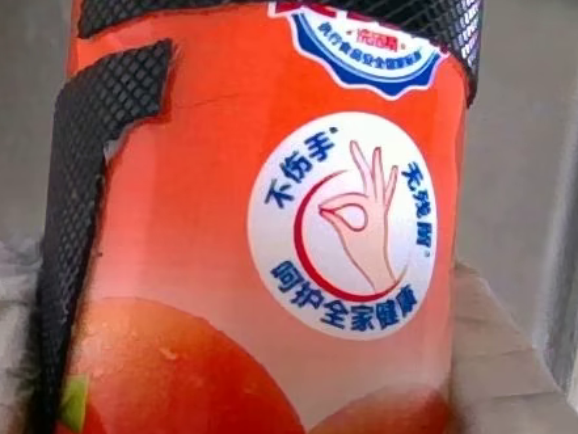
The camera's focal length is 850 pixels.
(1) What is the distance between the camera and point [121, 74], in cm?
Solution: ~10.4 centimeters
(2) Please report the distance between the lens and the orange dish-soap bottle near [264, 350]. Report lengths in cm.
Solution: ~9.7 centimeters
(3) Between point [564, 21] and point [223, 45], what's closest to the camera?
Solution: point [223, 45]
